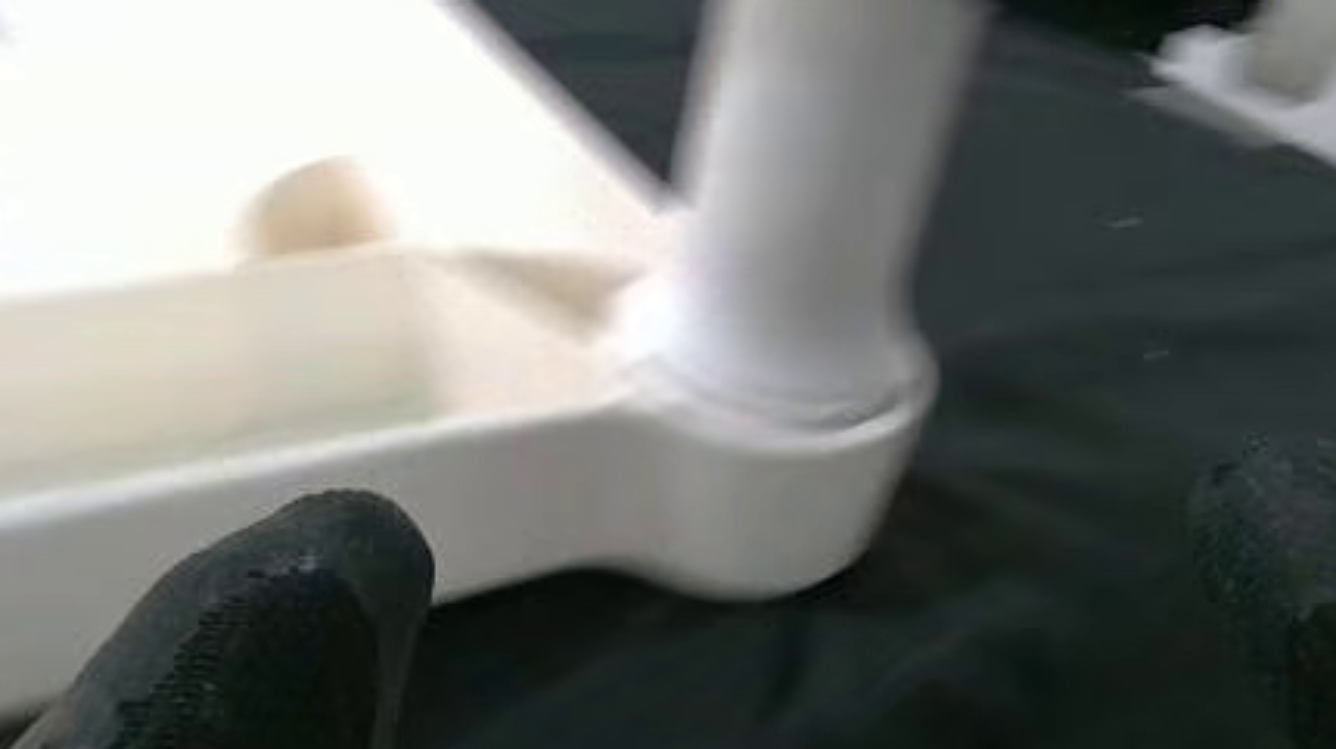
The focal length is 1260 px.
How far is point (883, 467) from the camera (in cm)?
25.2
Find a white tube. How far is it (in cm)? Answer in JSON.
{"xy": [840, 35], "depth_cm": 20.1}
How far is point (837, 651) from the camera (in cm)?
23.9
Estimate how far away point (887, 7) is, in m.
0.20
